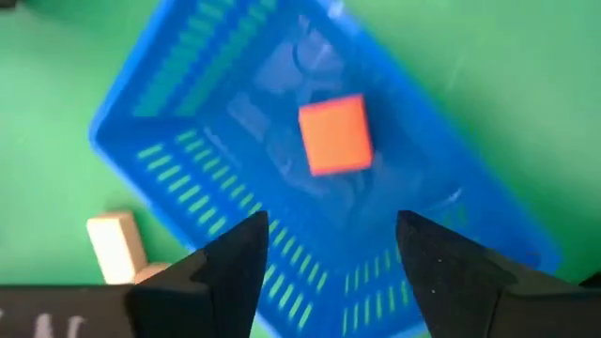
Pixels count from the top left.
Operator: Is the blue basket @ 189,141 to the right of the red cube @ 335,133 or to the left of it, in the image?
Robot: Left.
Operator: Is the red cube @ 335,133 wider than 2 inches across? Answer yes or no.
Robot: No.
